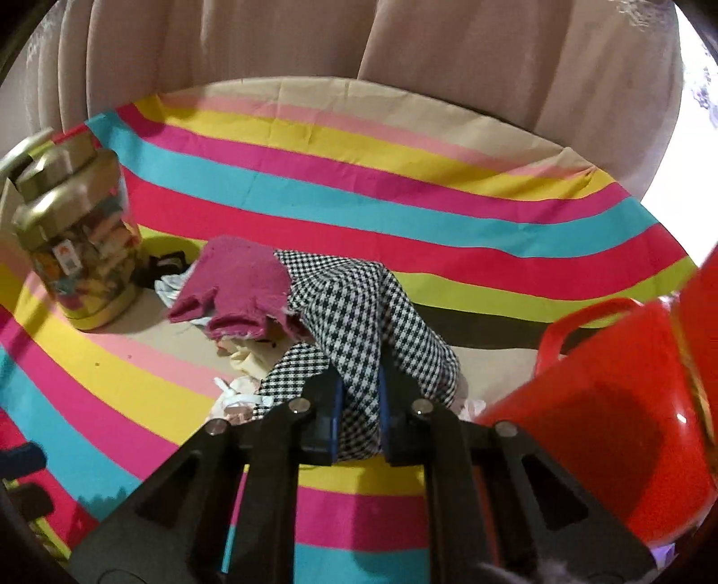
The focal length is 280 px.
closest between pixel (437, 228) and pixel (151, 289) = pixel (151, 289)
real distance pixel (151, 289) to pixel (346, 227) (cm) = 24.4
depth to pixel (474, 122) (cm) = 32.9
